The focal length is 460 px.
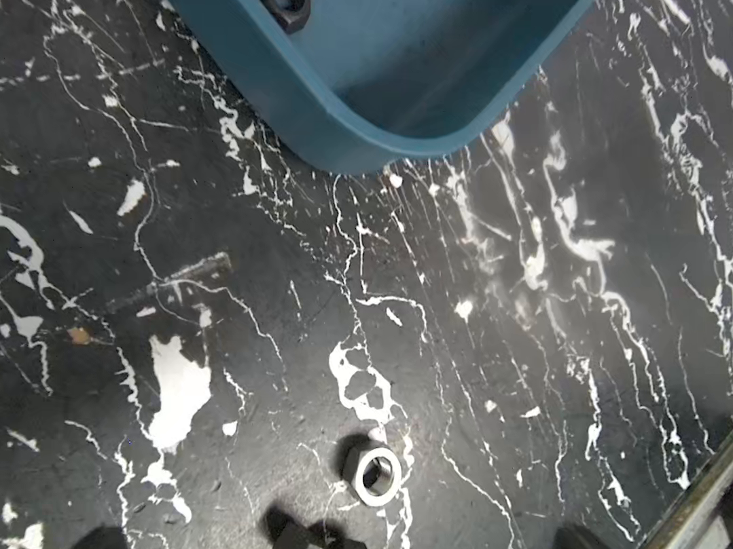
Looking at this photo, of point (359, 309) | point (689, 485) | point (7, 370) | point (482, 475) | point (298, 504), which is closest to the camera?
point (7, 370)

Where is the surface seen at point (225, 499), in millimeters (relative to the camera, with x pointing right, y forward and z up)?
(-58, 179, -86)

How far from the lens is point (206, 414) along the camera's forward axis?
17.9 cm

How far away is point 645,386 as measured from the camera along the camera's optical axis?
304mm

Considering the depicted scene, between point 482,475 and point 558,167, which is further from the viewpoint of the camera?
point 558,167

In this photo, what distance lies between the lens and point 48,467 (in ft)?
0.503

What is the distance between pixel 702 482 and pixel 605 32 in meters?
0.295

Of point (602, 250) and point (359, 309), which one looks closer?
point (359, 309)

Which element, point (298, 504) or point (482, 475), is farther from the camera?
point (482, 475)

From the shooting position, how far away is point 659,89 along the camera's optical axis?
0.344m

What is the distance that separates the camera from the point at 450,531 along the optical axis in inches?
8.91

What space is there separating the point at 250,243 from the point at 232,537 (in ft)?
0.375

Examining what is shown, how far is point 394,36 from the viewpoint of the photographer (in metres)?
0.238

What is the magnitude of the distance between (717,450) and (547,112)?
0.842 ft

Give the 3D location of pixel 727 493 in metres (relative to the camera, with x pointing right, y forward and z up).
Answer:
(0.256, 0.332, -0.147)

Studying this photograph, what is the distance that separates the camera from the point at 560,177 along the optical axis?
28.7 cm

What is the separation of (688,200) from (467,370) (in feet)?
0.760

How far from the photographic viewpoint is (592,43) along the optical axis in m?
0.314

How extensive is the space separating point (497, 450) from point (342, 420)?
94 mm

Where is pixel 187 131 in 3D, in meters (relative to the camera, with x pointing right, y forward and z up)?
(-0.075, 0.188, 0.055)

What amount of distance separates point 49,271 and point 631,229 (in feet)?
1.082

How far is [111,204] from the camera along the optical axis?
17.2 centimetres

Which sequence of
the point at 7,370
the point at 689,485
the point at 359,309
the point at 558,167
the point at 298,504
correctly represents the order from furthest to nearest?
the point at 689,485 → the point at 558,167 → the point at 359,309 → the point at 298,504 → the point at 7,370
